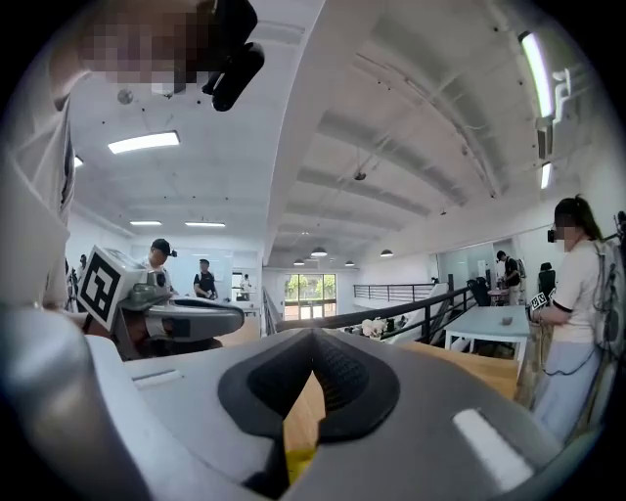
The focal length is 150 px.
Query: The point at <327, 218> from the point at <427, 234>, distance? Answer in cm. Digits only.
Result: 401.8
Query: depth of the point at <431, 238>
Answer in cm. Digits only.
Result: 473.9
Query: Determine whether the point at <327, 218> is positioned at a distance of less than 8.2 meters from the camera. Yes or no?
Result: Yes.
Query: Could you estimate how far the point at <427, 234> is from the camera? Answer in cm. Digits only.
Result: 488.5
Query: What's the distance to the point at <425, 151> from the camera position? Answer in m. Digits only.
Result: 2.183
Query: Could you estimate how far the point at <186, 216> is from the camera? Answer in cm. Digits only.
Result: 419.8
